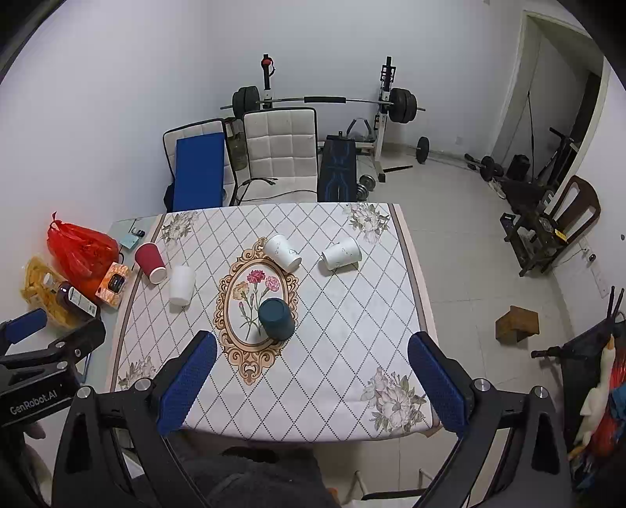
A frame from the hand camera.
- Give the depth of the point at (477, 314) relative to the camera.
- About 129.3 centimeters
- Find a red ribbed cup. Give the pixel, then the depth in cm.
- (152, 262), 59.4 centimeters
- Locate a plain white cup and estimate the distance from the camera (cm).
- (182, 284), 56.0 centimeters
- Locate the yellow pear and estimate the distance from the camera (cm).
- The camera can't see the yellow pear from here.
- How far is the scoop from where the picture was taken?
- The camera can't see the scoop from here.
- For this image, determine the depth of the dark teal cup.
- About 46.0 centimeters
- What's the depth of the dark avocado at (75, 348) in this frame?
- The camera can't see the dark avocado from here.
